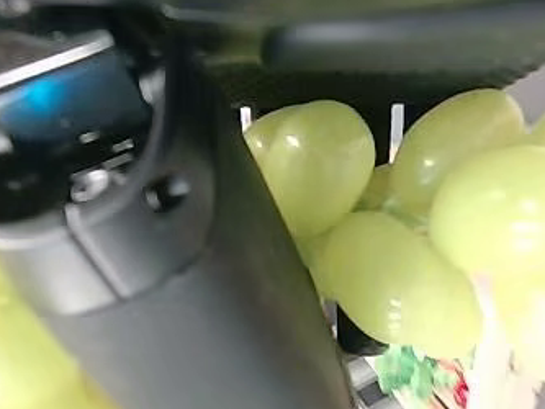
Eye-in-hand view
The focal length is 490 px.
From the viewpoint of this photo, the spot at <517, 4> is 0.054 meters away.
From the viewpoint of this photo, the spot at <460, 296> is 0.092 meters away.
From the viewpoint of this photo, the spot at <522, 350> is 0.094 meters away.
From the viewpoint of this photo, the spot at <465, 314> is 0.093 meters away.
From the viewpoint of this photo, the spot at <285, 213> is 0.091 meters away.
